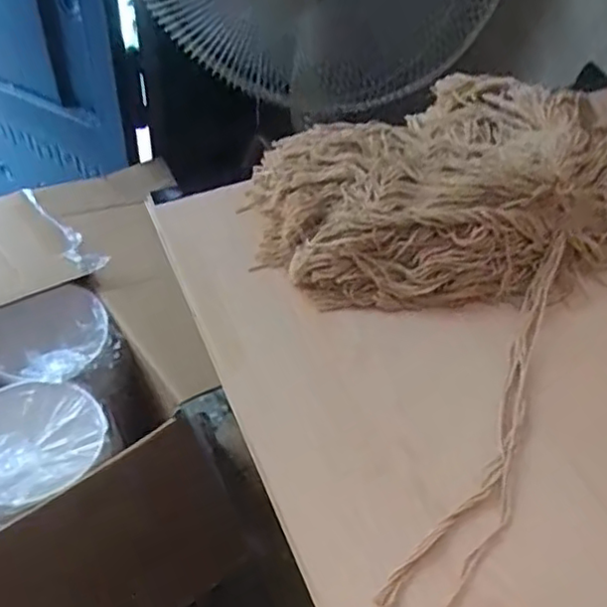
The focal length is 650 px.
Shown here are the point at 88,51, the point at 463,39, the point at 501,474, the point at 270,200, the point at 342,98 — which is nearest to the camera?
the point at 501,474

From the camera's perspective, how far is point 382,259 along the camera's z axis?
0.514 m

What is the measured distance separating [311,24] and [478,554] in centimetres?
65.4

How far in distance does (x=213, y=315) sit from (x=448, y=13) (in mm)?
454

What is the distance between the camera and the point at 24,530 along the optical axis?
659mm

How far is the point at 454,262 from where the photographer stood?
0.512 meters

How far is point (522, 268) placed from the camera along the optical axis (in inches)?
20.83

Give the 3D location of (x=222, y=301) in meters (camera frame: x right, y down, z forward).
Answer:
(-0.066, -0.001, 0.528)

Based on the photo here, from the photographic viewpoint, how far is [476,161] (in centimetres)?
53.8

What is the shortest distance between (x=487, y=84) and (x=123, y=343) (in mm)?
521

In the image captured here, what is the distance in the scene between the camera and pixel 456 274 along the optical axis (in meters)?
0.513

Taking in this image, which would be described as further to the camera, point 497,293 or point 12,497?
point 12,497

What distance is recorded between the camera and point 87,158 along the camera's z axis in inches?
49.51

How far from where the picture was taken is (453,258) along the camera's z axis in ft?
1.679

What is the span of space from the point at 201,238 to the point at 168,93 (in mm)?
649

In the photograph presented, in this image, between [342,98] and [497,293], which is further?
[342,98]

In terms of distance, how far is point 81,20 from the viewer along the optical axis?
103.6 cm

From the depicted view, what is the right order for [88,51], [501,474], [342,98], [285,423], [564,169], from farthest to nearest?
[88,51] > [342,98] > [564,169] > [285,423] > [501,474]

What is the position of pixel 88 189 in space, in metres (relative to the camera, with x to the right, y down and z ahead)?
(-0.341, -0.180, 1.045)

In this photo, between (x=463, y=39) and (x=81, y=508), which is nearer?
(x=81, y=508)

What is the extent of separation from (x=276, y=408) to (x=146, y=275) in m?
0.472

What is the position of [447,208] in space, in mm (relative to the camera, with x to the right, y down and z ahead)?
(111, -72, 516)

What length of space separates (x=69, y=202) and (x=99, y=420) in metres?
0.433
